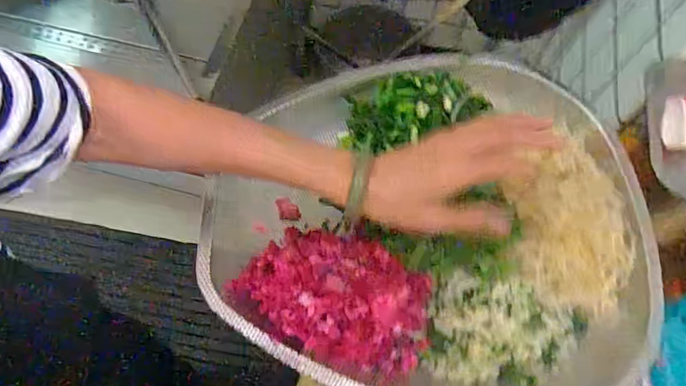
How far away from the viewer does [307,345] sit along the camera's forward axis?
0.45 meters

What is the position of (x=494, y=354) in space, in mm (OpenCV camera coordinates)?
(141, 151, 462)

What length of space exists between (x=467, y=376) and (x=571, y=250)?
0.16 metres

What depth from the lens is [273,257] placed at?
0.49 metres

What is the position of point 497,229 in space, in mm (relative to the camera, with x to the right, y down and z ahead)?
(123, 30, 406)

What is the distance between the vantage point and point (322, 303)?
17.48 inches

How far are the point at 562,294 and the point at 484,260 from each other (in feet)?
0.30

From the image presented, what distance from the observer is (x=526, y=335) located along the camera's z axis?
471 mm

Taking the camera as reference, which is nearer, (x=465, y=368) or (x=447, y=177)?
(x=447, y=177)

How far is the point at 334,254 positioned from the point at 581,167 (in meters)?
0.28

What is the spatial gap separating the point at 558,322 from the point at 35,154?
1.568 ft

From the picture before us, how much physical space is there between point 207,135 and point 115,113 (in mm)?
75

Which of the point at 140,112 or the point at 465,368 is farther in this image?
the point at 465,368

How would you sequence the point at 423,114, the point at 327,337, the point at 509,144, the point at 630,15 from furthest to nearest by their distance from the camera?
the point at 630,15 → the point at 423,114 → the point at 327,337 → the point at 509,144

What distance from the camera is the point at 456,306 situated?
473 millimetres

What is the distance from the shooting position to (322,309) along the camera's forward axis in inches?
17.49

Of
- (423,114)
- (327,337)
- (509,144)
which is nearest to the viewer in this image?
(509,144)

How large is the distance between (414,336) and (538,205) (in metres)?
0.18

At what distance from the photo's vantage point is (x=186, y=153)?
0.42 meters

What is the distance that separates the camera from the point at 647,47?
0.80 m

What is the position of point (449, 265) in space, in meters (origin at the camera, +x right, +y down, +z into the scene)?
(0.102, 0.070, 0.480)

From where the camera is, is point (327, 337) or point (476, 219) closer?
point (476, 219)

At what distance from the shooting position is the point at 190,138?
407 mm
